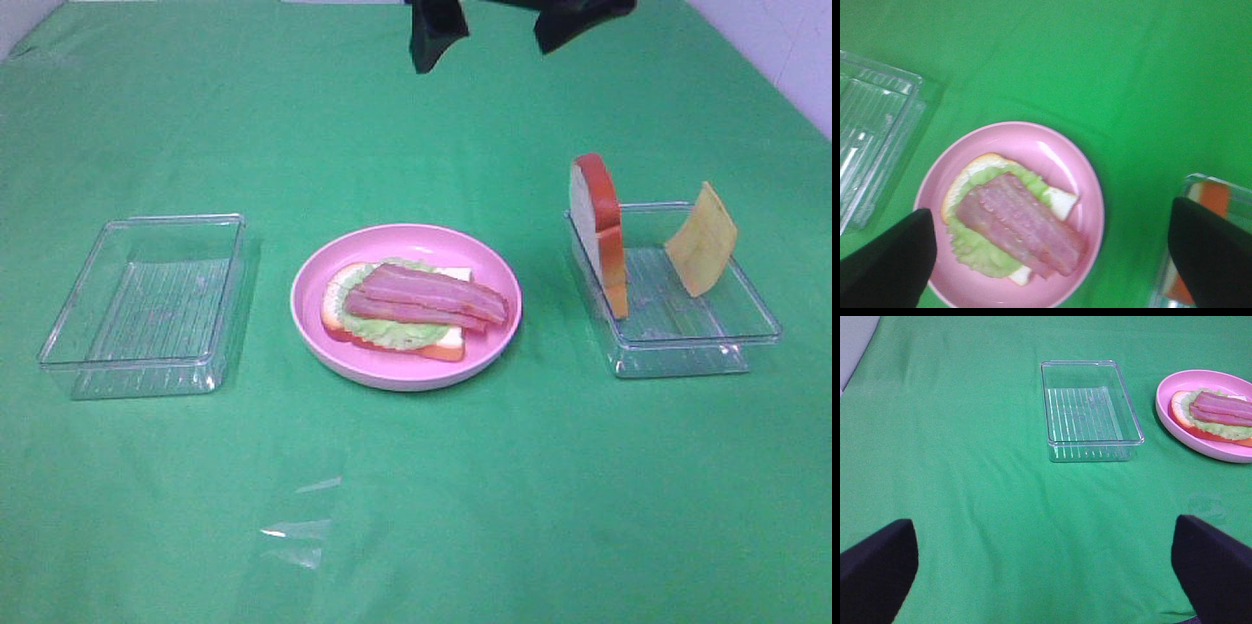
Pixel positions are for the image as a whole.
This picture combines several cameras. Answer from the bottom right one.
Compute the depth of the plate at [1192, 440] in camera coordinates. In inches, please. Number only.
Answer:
20.7
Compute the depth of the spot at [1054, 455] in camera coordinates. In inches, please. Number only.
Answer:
20.2
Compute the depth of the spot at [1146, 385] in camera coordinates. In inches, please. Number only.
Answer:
25.3
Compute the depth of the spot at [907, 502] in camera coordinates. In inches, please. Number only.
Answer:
17.8
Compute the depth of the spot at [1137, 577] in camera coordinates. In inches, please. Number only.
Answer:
16.2
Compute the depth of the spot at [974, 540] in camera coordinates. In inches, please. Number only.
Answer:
16.8
